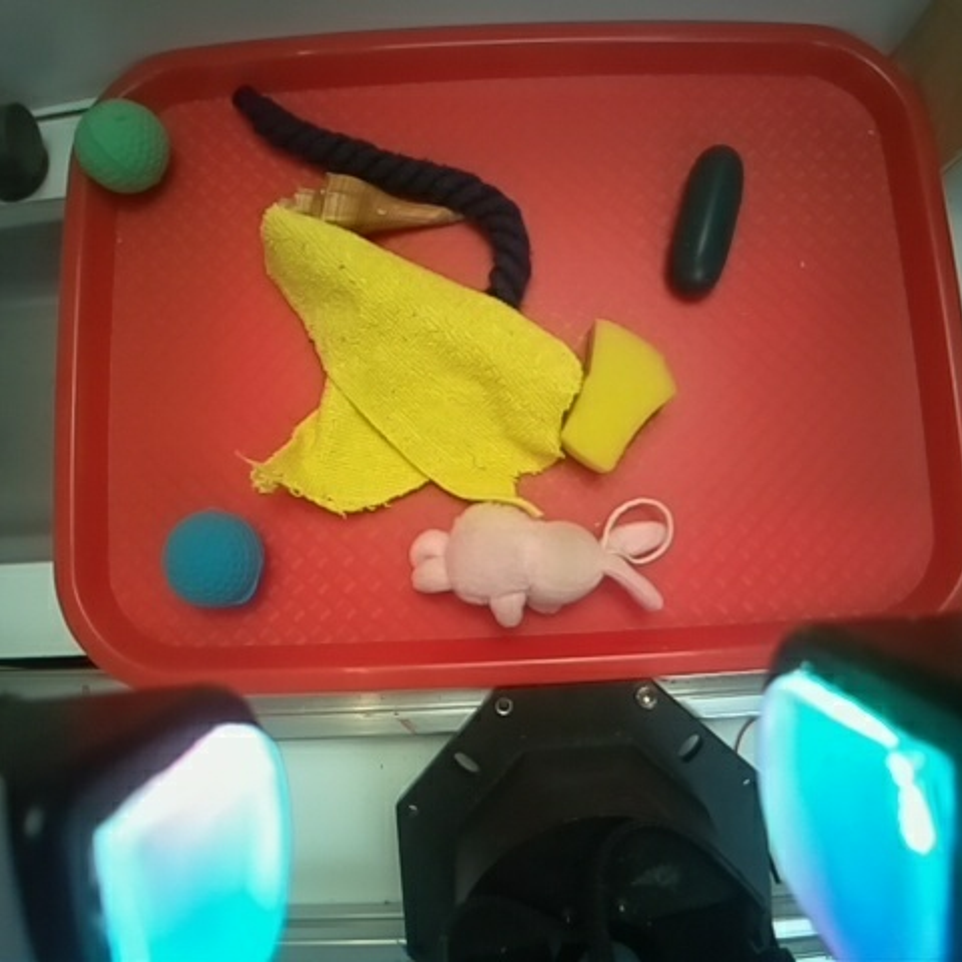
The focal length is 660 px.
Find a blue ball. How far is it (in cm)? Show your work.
Location: (213, 558)
Opposite edges: (163, 560), (263, 560)
Span in pixels = 263 - 163 = 100 px
True span ≈ 3.9 cm
Depth = focal length * true span / span in pixels = 660 * 3.9 / 100 = 25.7 cm
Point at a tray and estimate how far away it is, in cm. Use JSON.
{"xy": [824, 461], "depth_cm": 29.2}
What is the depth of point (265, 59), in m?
0.29
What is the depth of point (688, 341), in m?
0.30
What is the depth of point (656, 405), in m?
0.28
